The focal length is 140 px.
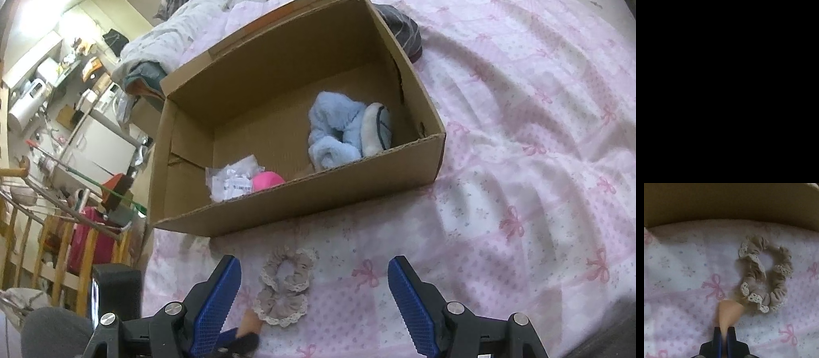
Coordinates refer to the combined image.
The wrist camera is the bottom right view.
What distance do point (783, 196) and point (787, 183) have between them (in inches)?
0.76

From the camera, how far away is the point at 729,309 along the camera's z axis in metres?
0.12

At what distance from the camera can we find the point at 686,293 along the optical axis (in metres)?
0.12

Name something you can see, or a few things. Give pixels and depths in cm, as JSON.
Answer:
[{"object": "box", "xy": [725, 195], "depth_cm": 10.3}, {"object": "scrunchie", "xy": [765, 275], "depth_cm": 13.3}]

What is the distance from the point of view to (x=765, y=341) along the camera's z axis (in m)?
0.12

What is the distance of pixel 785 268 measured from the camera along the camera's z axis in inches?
5.45

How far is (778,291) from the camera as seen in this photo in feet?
0.43

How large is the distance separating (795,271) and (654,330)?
6.23 inches

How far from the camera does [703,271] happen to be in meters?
0.13

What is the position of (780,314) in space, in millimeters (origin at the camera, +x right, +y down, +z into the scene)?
(51, 45, 136)

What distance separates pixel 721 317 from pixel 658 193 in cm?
11.2

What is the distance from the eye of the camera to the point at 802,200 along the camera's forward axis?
4.23 inches

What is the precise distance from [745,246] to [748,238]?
0.01m

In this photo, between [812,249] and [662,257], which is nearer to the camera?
[662,257]

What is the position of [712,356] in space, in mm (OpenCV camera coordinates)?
(-11, 50, 72)

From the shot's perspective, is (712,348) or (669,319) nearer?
(712,348)

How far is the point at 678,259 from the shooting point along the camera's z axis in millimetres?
122

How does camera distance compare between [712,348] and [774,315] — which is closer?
[712,348]
